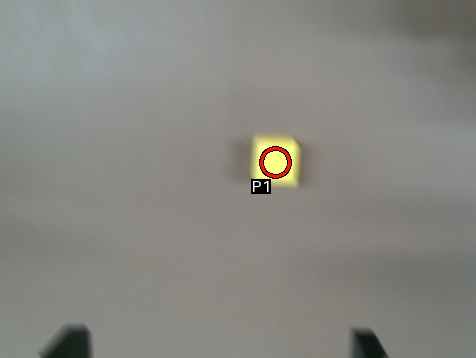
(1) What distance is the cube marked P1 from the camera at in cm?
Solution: 50.7
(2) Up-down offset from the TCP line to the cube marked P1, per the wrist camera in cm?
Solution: up: 3.9
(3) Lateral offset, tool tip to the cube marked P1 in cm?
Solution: right: 3.8
